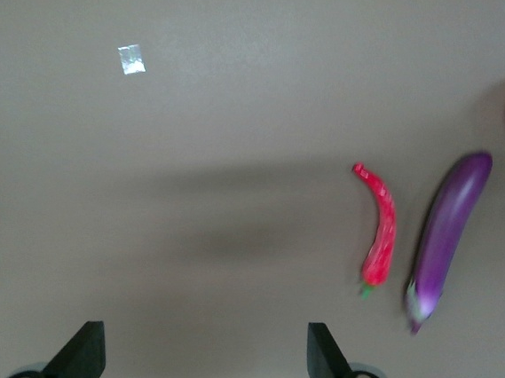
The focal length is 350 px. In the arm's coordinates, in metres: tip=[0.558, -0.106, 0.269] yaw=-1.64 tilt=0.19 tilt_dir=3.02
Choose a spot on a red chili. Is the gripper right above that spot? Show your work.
Red chili: at (379, 232)
Where the gripper would land: (222, 188)
Error right in the image ≈ 0.196 m
Error up in the image ≈ -0.056 m
Image right, in the arm's axes = (cos(yaw), sin(yaw)) = (cos(-1.64), sin(-1.64)) = (-0.069, -0.998)
Image up, in the arm's axes = (-sin(yaw), cos(yaw)) = (0.998, -0.069)
Move = error right × image right + error up × image up = 0.196 × (-0.069, -0.998) + (-0.056) × (0.998, -0.069) = (-0.069, -0.192) m
Target = tip + move = (0.558, -0.106) + (-0.069, -0.192) = (0.489, -0.298) m
Length of the move = √((-0.069)² + (-0.192)²) = 0.204 m
Lined up (within 0.02 m)? 0.204 ≥ 0.02, so no
